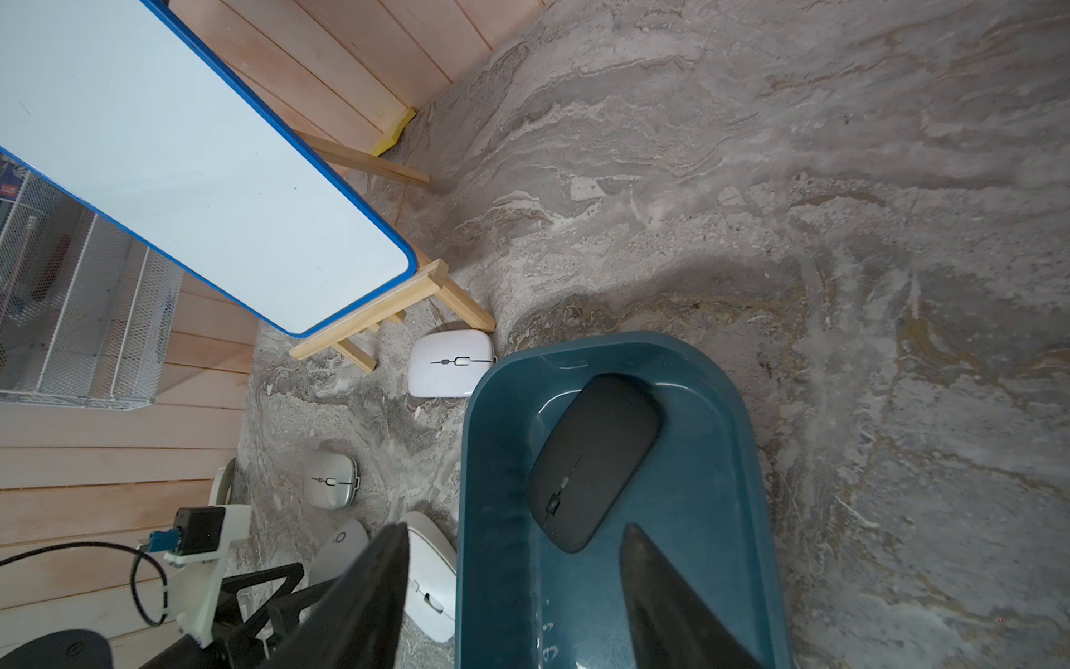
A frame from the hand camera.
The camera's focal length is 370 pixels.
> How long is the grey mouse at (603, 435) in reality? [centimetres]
11.0 centimeters
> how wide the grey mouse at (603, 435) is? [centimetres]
5.7 centimeters
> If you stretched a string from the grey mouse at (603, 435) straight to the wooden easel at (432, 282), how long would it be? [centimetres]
15.7 centimeters
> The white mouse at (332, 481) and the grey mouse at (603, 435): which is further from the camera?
the white mouse
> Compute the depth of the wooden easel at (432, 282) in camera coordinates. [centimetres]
27.8 centimeters
